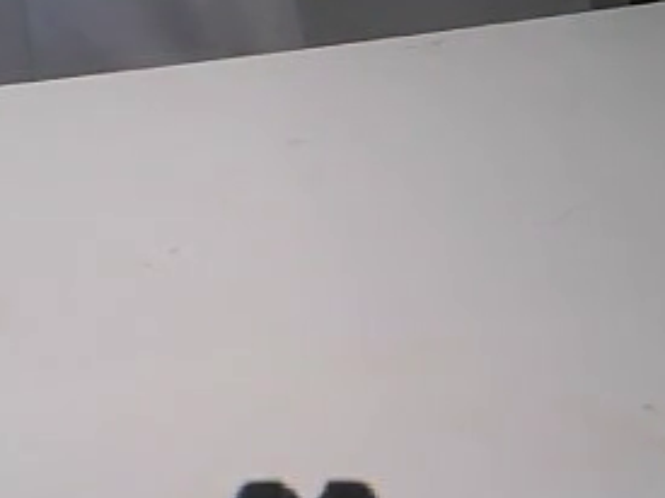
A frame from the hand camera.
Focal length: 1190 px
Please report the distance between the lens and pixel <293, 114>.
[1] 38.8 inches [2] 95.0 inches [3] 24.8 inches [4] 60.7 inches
3
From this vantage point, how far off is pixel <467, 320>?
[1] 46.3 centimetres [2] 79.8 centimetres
1
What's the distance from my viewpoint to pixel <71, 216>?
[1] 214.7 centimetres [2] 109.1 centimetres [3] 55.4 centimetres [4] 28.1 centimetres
3
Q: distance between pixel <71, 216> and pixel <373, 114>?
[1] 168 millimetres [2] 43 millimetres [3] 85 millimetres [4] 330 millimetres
1
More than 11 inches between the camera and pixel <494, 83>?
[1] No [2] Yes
2
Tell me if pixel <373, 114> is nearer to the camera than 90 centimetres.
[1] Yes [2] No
1
